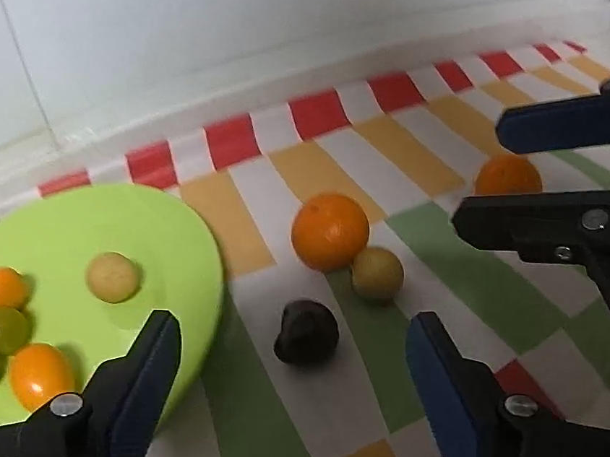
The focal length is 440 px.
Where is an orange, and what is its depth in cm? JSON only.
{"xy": [332, 227], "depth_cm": 21.9}
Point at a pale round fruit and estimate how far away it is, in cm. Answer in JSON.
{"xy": [110, 276], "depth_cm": 21.9}
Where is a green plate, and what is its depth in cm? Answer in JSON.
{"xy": [50, 237], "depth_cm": 27.2}
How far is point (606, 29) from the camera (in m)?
0.479
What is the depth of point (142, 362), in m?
0.091
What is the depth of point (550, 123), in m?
0.135
